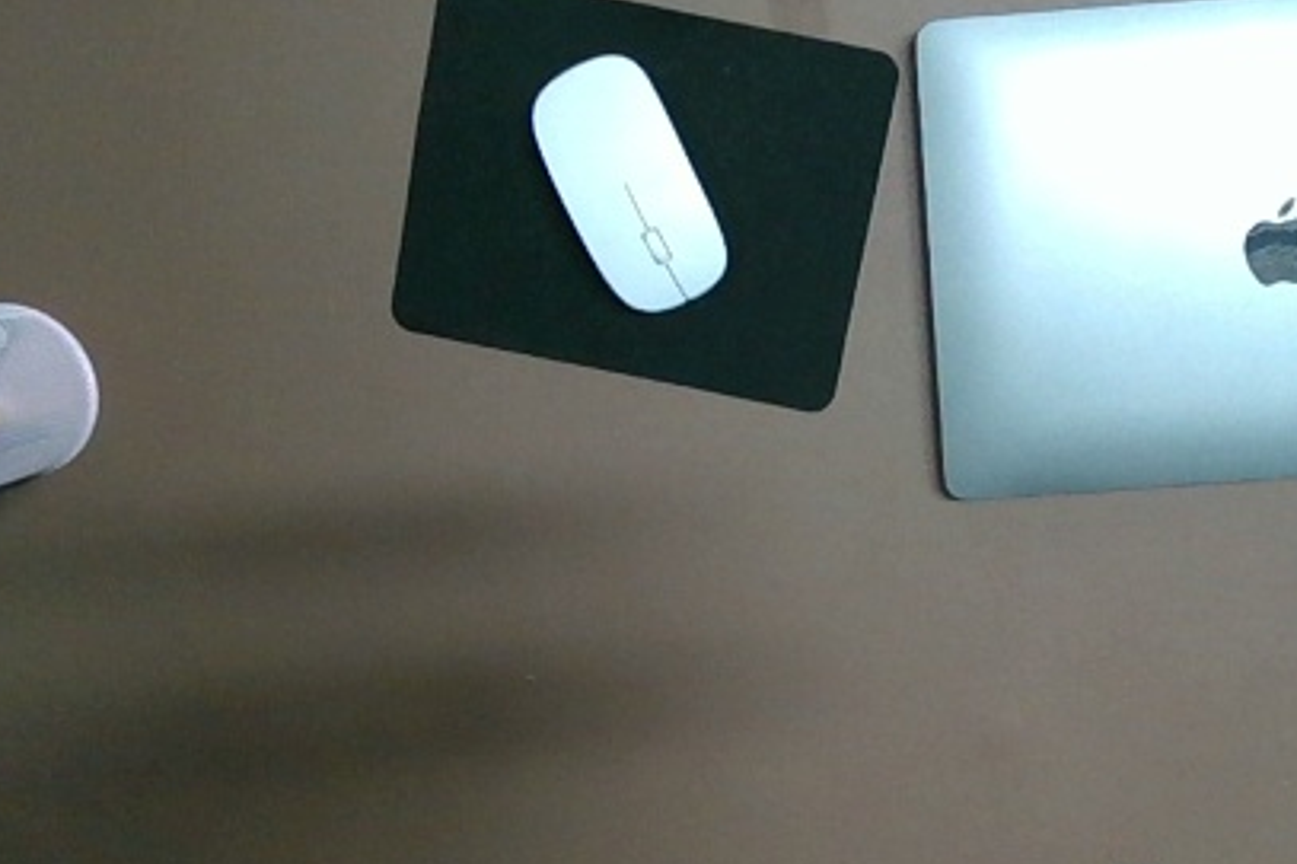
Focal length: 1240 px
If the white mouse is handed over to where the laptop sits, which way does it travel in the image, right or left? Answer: right
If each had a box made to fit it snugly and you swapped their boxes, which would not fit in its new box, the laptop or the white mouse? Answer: the laptop
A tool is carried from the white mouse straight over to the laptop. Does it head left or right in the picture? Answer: right
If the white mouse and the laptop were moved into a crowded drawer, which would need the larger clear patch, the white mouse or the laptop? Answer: the laptop
